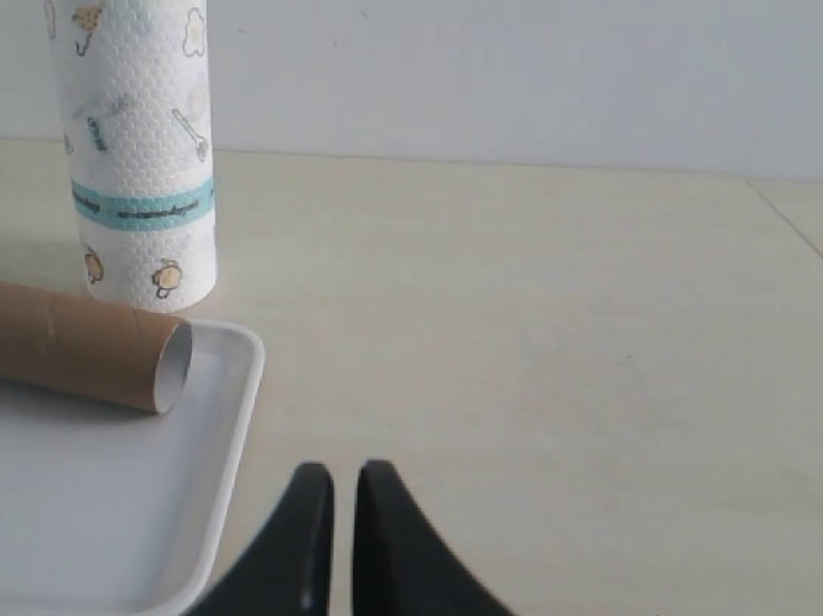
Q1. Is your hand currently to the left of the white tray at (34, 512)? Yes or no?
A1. No

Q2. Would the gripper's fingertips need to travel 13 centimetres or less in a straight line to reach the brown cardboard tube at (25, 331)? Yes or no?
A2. No

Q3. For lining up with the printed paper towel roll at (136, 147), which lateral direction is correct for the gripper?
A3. left

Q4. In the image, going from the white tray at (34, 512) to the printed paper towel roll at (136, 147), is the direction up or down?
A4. up

